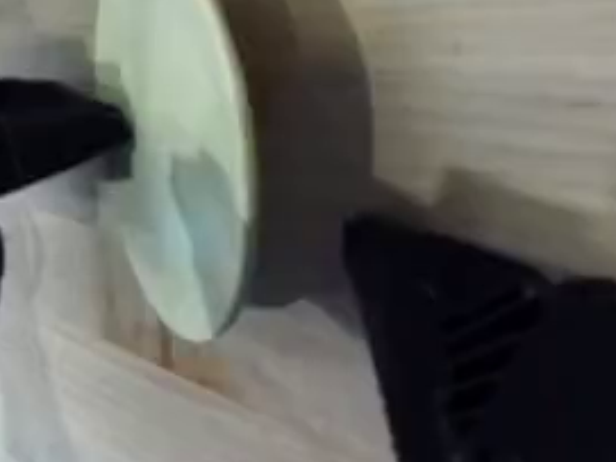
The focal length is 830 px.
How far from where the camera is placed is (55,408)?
1.172ft

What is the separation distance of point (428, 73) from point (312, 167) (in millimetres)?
44

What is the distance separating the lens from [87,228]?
307 mm

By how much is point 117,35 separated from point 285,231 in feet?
0.26

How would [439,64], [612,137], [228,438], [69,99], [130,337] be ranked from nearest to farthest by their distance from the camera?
[612,137] → [439,64] → [69,99] → [228,438] → [130,337]

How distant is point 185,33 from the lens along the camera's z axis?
0.20 meters

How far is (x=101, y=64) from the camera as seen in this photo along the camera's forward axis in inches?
10.33

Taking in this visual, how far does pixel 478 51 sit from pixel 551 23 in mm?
17

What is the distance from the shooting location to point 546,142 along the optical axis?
0.18 m

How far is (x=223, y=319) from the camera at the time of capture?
206 mm

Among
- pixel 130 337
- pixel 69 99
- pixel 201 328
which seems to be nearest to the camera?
pixel 201 328

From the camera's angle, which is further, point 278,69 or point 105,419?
point 105,419

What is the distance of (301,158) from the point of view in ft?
0.74

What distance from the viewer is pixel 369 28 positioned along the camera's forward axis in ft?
0.66

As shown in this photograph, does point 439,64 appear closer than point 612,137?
No

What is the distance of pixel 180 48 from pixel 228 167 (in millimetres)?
37

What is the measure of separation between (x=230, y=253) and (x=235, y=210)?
0.036ft

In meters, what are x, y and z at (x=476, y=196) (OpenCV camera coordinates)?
(0.036, -0.008, 0.193)

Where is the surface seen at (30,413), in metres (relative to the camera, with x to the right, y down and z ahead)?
(-0.128, 0.084, 0.375)

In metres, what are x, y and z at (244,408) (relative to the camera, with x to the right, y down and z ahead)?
(-0.021, 0.056, 0.266)

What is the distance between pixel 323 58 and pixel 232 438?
0.425 ft

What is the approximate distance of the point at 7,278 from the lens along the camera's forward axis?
0.36 metres
